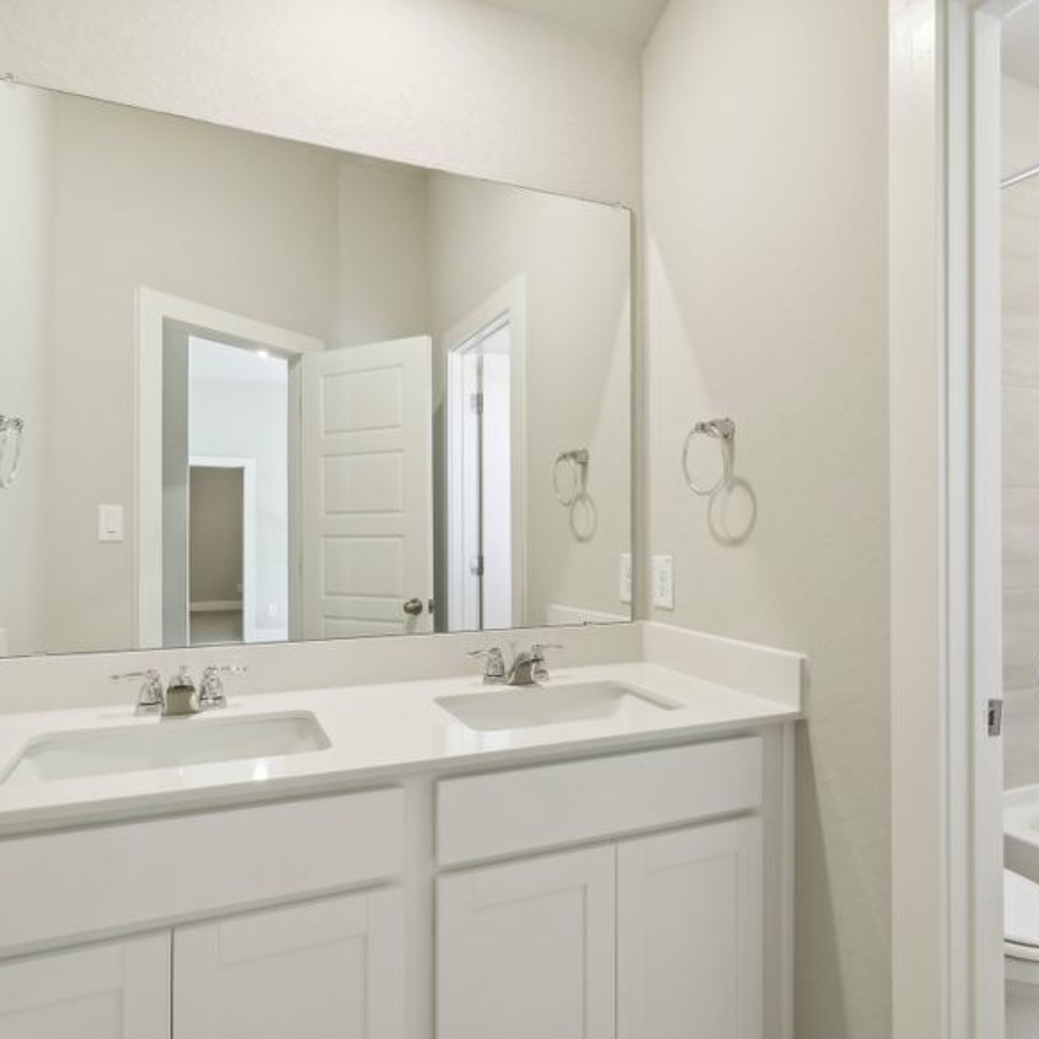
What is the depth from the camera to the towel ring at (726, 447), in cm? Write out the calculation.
Opposite edges: (709, 419), (709, 497)
Actual span across the view ≈ 17.6 cm
Apparent span = 497 - 419 = 78 px
Focal length ≈ 750 px
Distance from the camera = focal length · actual span / apparent span = 750 · 17.6 / 78 = 169.2 cm
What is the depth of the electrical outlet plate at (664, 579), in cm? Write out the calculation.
Opposite edges: (662, 555), (663, 610)
Actual span across the view ≈ 14.0 cm
Apparent span = √((663 - 662)² + (610 - 555)²) = 55 px
Distance from the camera = focal length · actual span / apparent span = 750 · 14.0 / 55 = 190.9 cm
